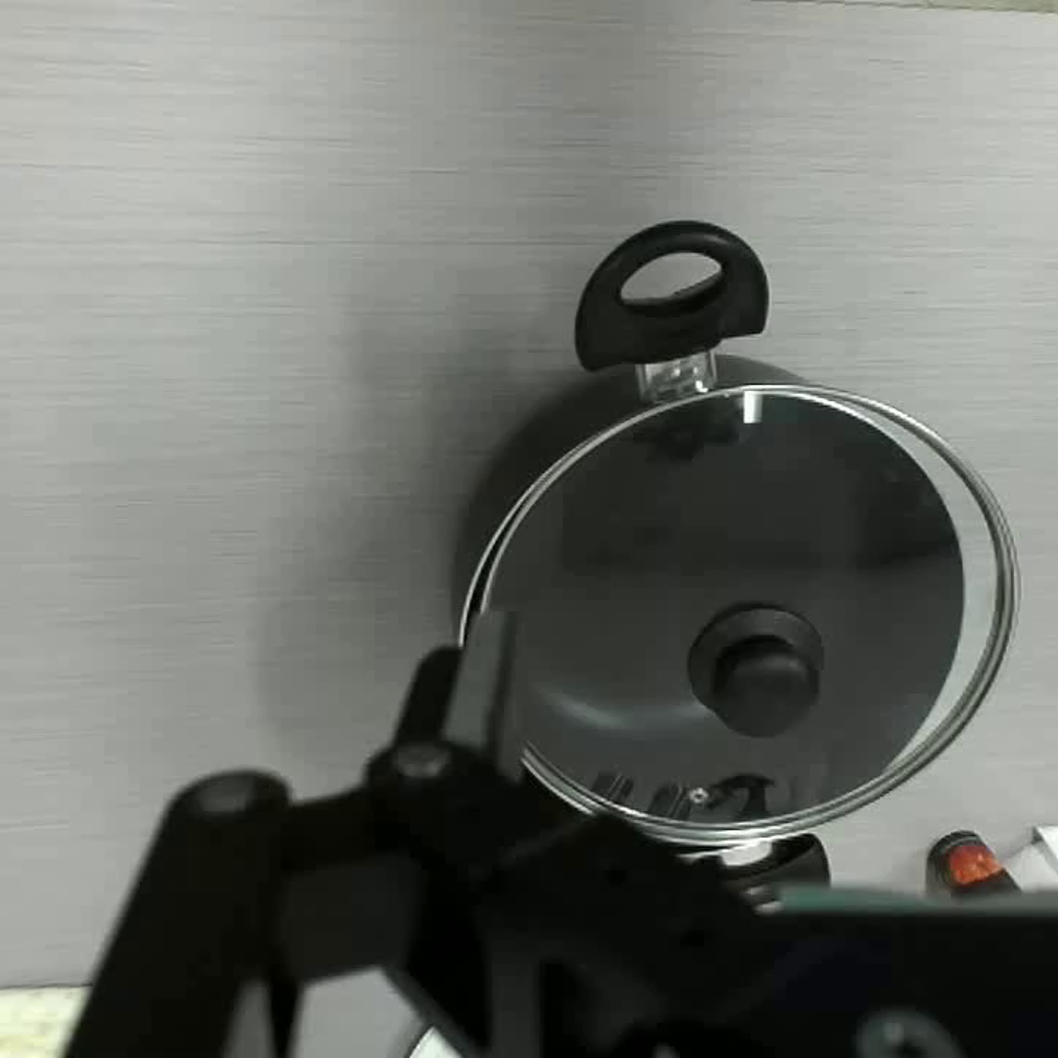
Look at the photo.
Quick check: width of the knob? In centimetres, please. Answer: 5.7cm.
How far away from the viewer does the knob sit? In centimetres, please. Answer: 46.4cm.
